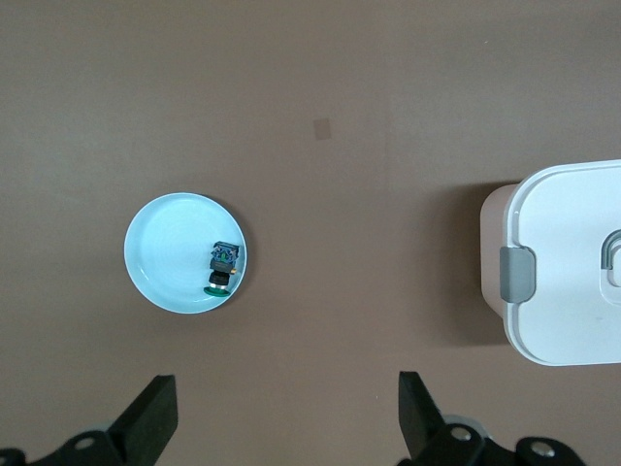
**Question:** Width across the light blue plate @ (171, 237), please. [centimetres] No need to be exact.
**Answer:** Looks like 18 centimetres.

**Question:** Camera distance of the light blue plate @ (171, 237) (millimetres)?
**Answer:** The light blue plate @ (171, 237) sits about 573 millimetres away.

